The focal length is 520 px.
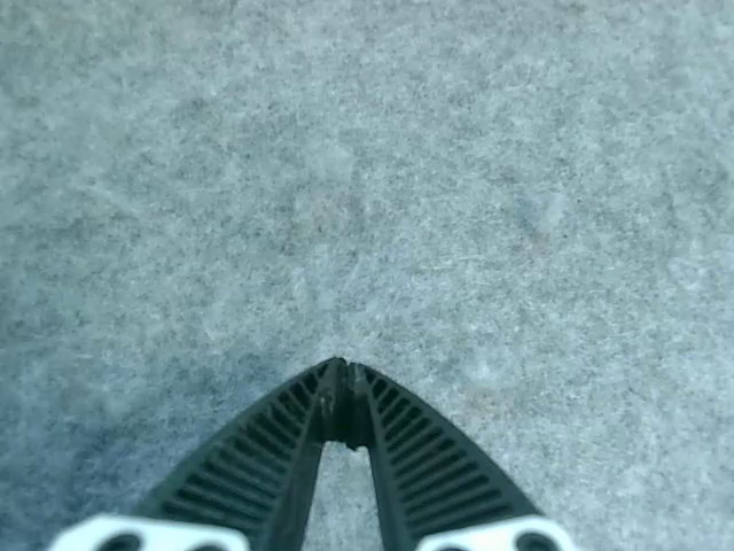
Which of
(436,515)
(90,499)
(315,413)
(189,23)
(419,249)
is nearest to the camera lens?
(436,515)

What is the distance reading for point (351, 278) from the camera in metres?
0.164

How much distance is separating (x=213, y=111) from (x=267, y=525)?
14.5 cm

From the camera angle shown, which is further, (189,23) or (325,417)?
(189,23)

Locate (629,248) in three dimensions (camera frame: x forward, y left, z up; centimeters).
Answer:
(17.5, -8.4, 0.9)

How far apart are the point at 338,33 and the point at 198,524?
17.5 cm

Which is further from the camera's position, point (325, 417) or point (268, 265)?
point (268, 265)

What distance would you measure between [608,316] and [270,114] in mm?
133

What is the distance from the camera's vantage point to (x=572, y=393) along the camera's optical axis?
0.158 metres

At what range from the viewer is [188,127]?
17.8 centimetres

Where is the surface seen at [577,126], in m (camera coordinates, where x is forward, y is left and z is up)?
(0.190, -0.072, 0.054)

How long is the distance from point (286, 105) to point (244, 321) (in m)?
0.079

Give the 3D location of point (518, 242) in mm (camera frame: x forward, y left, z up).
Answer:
(173, -46, 11)

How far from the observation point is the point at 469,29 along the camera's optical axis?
201 millimetres

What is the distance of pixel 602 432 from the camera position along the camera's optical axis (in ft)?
0.507

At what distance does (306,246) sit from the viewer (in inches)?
6.55

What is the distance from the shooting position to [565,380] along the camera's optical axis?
0.159m

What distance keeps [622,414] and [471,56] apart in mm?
137

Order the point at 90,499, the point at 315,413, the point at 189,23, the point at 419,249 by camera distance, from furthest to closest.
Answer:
the point at 189,23
the point at 419,249
the point at 90,499
the point at 315,413

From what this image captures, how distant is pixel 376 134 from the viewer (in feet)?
0.598

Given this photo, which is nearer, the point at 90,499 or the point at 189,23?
the point at 90,499

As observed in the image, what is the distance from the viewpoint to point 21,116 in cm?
17.4

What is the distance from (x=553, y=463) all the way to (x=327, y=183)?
11.2 cm
